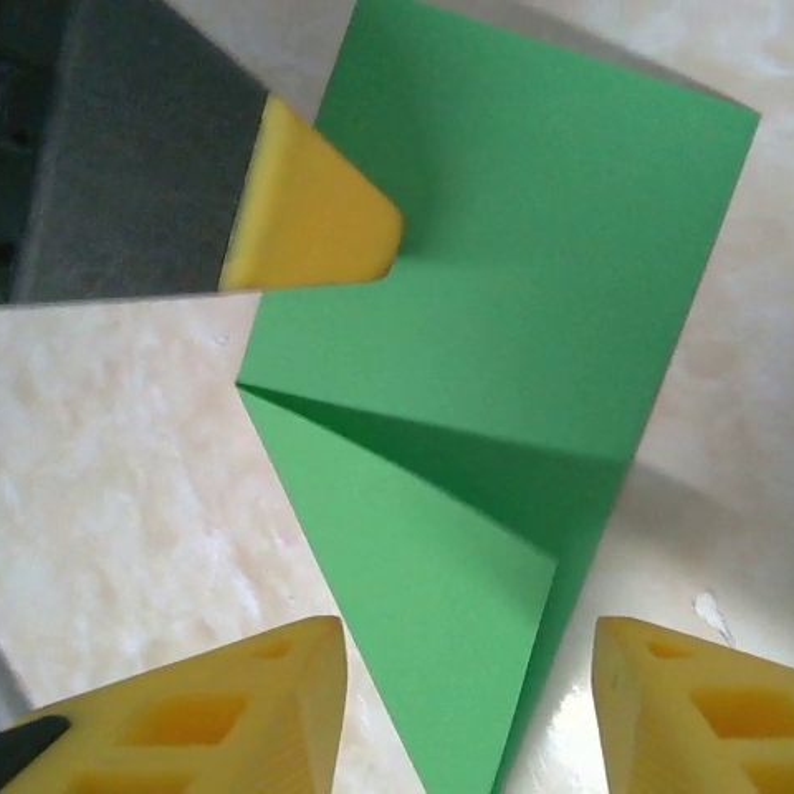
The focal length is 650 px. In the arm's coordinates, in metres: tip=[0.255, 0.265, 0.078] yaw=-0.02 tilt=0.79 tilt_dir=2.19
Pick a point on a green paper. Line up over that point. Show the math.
Green paper: at (450, 409)
Going straight down, the gripper lands at: (621, 593)
Gap right in the picture ≈ -0.033 m
Gap up in the picture ≈ 0.043 m
Picture right, in the arm's axes = (cos(yaw), sin(yaw)) = (cos(-0.02), sin(-0.02)) = (1.000, -0.020)
Picture up, in the arm's axes = (-sin(yaw), cos(yaw)) = (0.020, 1.000)
Move = gap right · picture right + gap up · picture up = -0.033 · (1.000, -0.020) + 0.043 · (0.020, 1.000) = (-0.032, 0.044) m
Goal = tip + move = (0.255, 0.265) + (-0.032, 0.044) = (0.223, 0.309) m
Distance to move = √((-0.032)² + 0.044²) = 0.054 m
Lined up already (within 0.02 m)? 0.054 ≥ 0.02, so no
